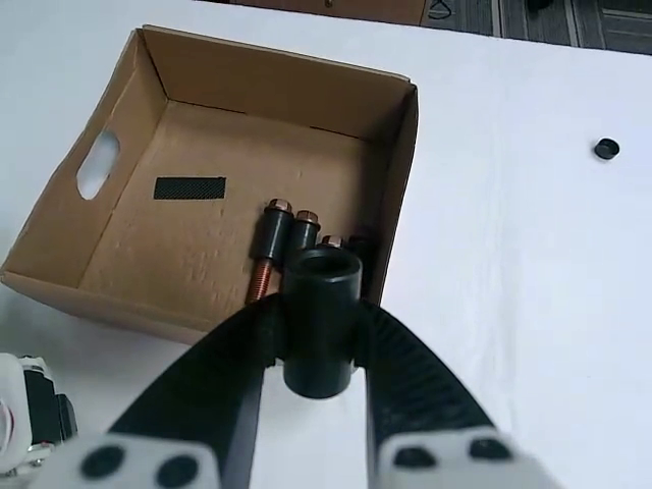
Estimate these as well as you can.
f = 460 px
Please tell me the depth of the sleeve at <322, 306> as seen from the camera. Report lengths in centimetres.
12.6 centimetres
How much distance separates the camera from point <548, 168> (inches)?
13.4 inches
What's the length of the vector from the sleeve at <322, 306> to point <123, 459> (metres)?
0.062 metres
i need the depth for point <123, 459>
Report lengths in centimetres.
7.4 centimetres
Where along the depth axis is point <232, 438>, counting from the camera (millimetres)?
82 millimetres
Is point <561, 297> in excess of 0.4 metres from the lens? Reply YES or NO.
NO
